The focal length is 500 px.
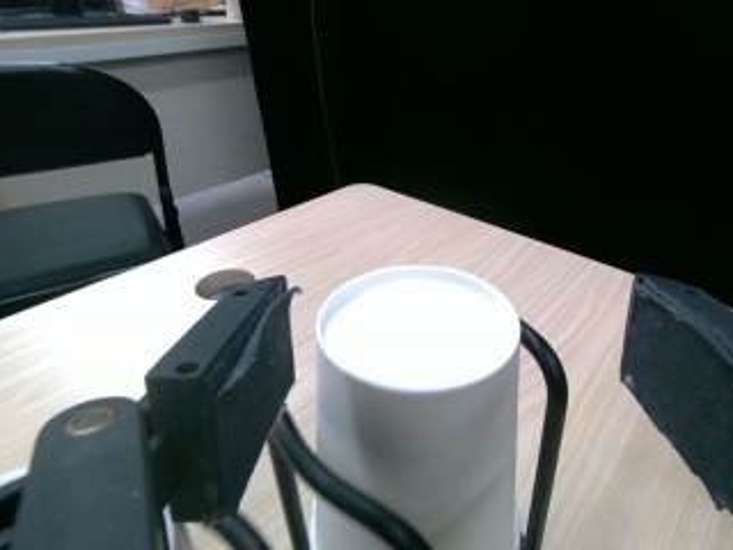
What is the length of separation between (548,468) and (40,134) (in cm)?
89.6

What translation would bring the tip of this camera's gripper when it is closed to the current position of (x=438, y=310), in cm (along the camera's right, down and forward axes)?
(0.1, 0.3, 2.9)

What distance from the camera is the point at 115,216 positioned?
3.649 feet

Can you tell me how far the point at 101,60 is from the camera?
52.21 inches

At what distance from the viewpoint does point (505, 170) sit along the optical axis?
3.831 feet

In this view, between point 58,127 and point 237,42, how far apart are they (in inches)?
34.02

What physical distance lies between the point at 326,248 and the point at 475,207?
0.856 m

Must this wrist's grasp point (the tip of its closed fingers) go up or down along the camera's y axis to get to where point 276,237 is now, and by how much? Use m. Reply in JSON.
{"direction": "up", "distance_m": 0.046}

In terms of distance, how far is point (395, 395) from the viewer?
11.5 centimetres

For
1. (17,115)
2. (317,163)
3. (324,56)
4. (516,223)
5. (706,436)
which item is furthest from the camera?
(317,163)

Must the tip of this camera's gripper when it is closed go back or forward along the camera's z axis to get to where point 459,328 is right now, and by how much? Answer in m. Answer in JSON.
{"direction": "forward", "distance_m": 0.020}

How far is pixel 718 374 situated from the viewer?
0.070 meters

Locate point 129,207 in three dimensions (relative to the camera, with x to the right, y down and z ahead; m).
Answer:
(-0.521, -0.150, 1.148)

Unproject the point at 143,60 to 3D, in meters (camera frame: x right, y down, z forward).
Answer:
(-0.598, -0.578, 1.392)

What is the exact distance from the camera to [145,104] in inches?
32.97

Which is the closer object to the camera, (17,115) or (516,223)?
(17,115)

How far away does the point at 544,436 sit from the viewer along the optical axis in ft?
0.537

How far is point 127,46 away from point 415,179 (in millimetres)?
825

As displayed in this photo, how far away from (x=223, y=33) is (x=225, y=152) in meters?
0.354

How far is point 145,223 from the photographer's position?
42.87 inches

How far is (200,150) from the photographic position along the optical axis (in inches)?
62.83

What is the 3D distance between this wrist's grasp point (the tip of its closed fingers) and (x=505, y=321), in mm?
28

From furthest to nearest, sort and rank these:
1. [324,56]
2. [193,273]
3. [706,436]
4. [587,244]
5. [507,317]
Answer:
1. [324,56]
2. [587,244]
3. [193,273]
4. [507,317]
5. [706,436]

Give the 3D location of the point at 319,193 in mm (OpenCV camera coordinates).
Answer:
(-143, -255, 1579)

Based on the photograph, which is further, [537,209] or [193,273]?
[537,209]

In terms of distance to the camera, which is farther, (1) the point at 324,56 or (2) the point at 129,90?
(1) the point at 324,56

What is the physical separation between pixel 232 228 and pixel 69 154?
727 mm
